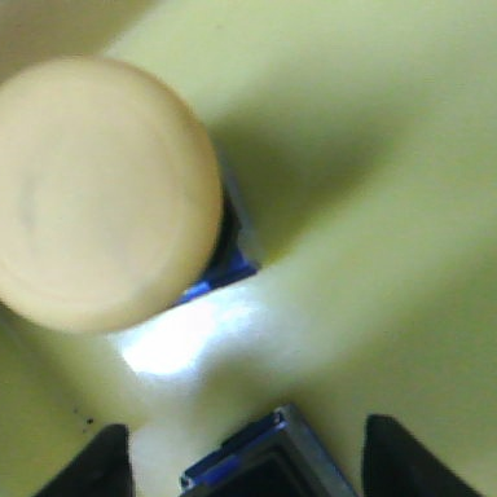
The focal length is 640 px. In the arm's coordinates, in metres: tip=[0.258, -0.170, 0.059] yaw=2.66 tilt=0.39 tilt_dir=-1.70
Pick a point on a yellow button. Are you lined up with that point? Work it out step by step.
Yellow button: at (88, 193)
Going straight down, the gripper lands at: (260, 470)
Gap right in the image ≈ -0.020 m
Gap up in the image ≈ 0.046 m
Image right, in the arm's axes = (cos(yaw), sin(yaw)) = (cos(2.66), sin(2.66)) = (-0.886, 0.463)
Image up, in the arm's axes = (-sin(yaw), cos(yaw)) = (-0.463, -0.886)
Move = gap right × image right + gap up × image up = -0.020 × (-0.886, 0.463) + 0.046 × (-0.463, -0.886) = (-0.004, -0.050) m
Target = tip + move = (0.258, -0.170) + (-0.004, -0.050) = (0.254, -0.220) m
Distance to move = √((-0.004)² + (-0.050)²) = 0.050 m
Lined up (within 0.02 m)? 0.050 ≥ 0.02, so no
